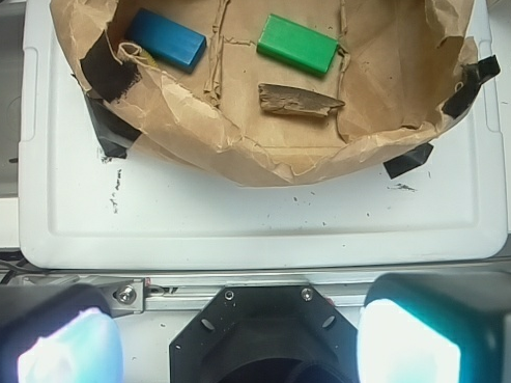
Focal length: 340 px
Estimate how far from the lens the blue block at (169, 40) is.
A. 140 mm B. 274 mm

B. 274 mm

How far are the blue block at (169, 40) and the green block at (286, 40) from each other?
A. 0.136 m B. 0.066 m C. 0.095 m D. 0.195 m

C. 0.095 m

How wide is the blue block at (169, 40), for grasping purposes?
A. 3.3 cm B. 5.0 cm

A. 3.3 cm

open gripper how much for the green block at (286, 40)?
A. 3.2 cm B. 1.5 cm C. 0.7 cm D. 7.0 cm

A. 3.2 cm

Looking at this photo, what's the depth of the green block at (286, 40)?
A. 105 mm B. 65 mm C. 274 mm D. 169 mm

C. 274 mm

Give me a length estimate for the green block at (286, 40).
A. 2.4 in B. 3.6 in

A. 2.4 in

